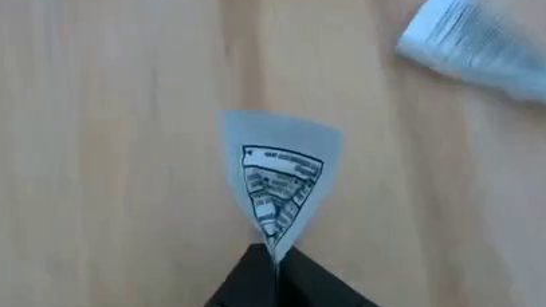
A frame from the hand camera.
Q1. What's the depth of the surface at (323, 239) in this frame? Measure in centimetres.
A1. That's 12.1 centimetres.

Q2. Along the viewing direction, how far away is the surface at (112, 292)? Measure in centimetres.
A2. Approximately 11.1 centimetres.

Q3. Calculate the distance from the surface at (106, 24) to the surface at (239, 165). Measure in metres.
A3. Roughly 0.070 metres.

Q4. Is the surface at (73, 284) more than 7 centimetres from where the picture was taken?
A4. Yes.

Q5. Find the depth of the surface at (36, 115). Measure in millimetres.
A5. It's 122 millimetres away.

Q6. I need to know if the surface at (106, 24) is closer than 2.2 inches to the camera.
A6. No.

